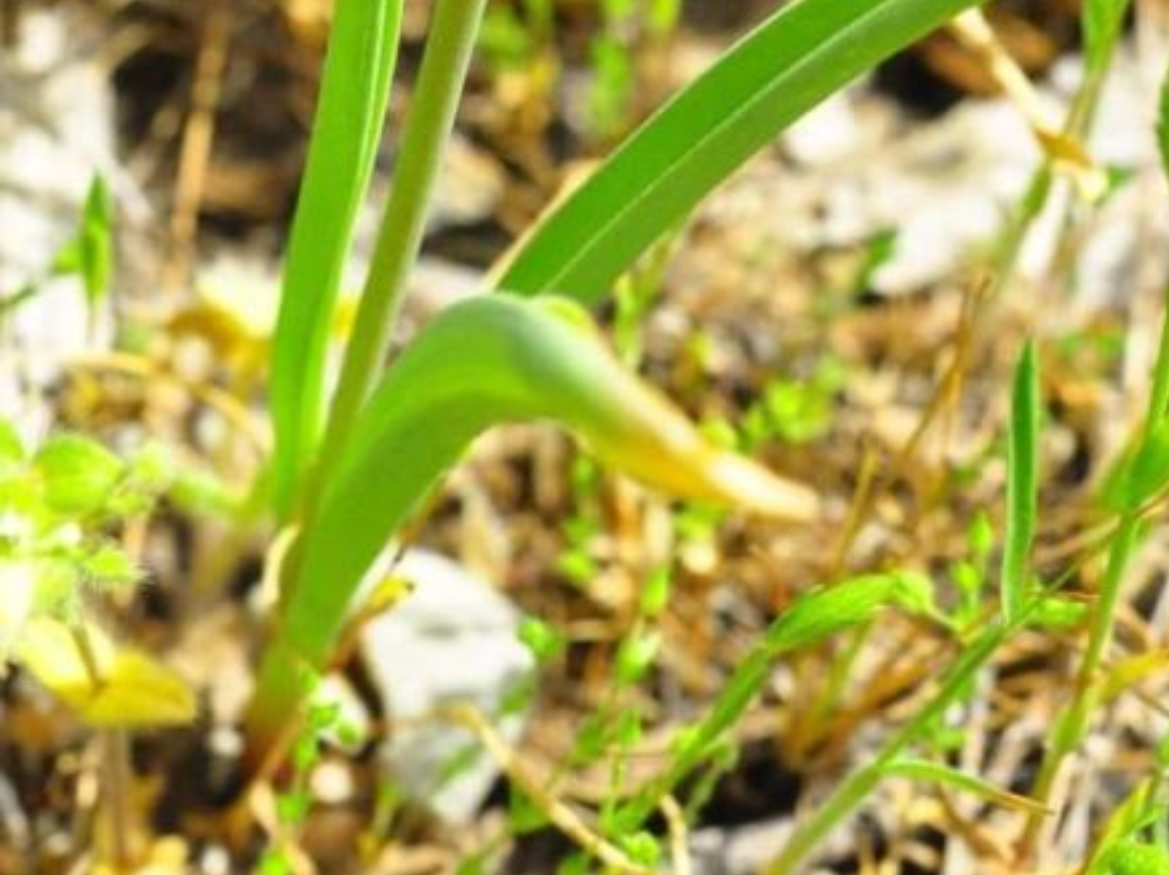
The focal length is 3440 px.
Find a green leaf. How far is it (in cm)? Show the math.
Location: (476, 398)
Endpoints: (321, 500), (657, 393)
Size in the image = sqrt((657 - 321)^2 + (500 - 393)^2) = 353 px
Physical size ≈ 3.2 cm
Distance from the camera = focal length * physical size / size in the image = 3440 * 3.2 / 353 = 31.2 cm
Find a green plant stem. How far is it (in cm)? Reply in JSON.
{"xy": [1124, 534], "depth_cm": 33.6}
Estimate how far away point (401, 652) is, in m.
0.392
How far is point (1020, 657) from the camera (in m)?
0.404
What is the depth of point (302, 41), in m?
0.465
